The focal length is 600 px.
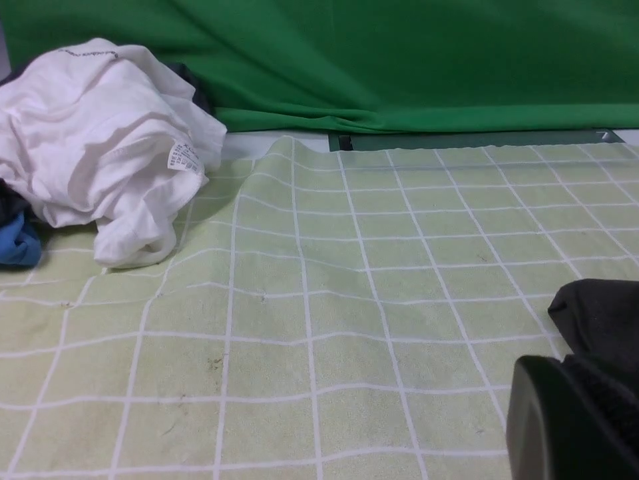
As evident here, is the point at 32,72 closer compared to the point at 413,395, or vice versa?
the point at 413,395

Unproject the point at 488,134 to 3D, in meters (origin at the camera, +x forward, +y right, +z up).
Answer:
(0.625, 0.175, 0.110)

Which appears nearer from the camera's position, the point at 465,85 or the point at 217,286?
the point at 217,286

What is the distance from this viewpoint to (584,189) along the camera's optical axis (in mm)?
525

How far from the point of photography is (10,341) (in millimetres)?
355

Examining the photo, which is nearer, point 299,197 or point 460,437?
point 460,437

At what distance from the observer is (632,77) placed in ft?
2.088

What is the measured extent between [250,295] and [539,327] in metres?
0.182

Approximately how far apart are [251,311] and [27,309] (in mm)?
139

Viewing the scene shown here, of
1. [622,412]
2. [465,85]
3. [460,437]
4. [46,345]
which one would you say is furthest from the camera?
[465,85]

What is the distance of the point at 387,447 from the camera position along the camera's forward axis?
29.5 centimetres

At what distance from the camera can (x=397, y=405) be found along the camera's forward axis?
12.50 inches

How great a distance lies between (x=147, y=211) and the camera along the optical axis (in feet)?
1.389

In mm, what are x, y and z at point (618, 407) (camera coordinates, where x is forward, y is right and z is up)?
(95, 48, -27)

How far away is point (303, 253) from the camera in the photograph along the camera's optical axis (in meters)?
0.439

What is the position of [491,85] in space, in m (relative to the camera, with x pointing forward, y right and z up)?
(0.638, 0.182, 0.164)

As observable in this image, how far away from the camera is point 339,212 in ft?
1.608

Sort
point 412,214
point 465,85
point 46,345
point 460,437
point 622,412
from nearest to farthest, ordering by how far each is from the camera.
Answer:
point 622,412
point 460,437
point 46,345
point 412,214
point 465,85

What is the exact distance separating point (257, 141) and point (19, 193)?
0.245 metres

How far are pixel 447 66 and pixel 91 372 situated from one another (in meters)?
0.465

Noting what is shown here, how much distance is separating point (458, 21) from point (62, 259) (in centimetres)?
43.0

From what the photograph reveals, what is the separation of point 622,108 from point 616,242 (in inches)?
10.15

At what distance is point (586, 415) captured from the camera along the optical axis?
94mm
